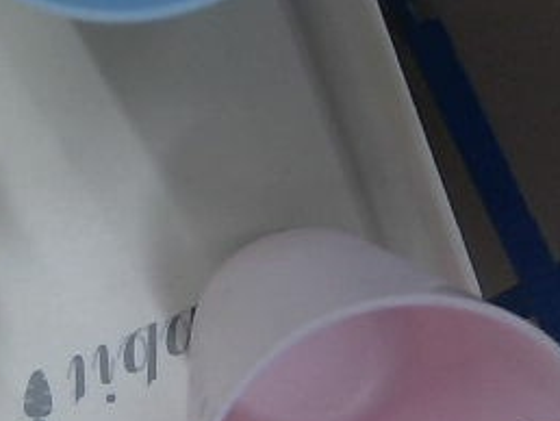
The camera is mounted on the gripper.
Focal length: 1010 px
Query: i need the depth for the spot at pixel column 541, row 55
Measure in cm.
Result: It's 26.0 cm away.
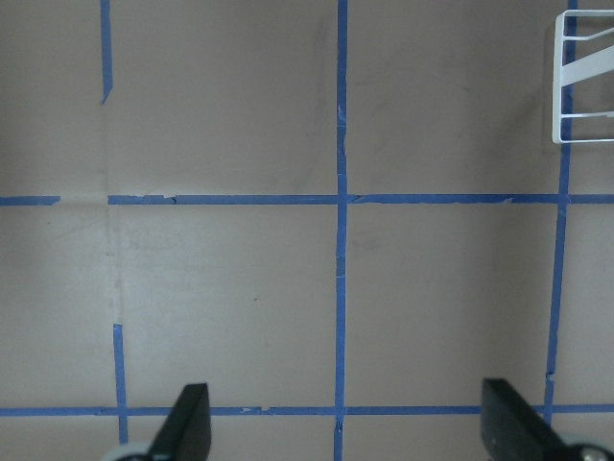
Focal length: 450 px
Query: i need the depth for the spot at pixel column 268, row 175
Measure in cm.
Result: It's 47.5 cm away.
